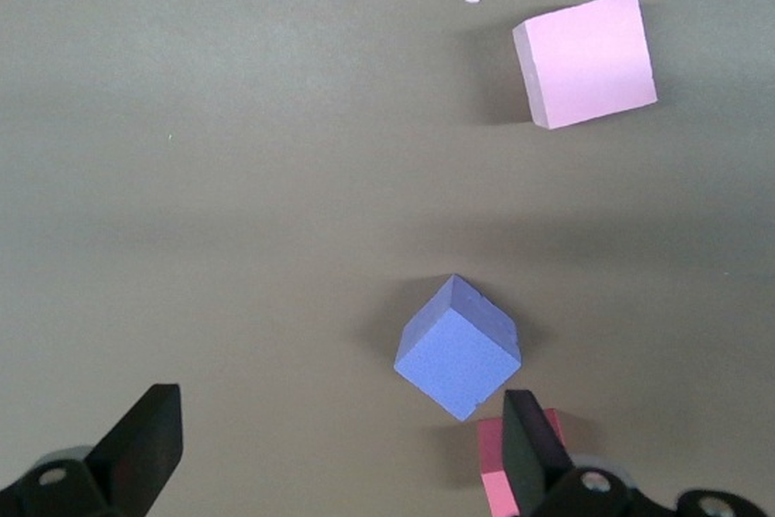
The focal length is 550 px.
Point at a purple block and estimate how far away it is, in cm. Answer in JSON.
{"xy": [459, 352], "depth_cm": 35.0}
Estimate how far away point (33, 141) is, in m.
0.42
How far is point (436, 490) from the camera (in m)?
0.45
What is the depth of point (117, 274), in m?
0.44
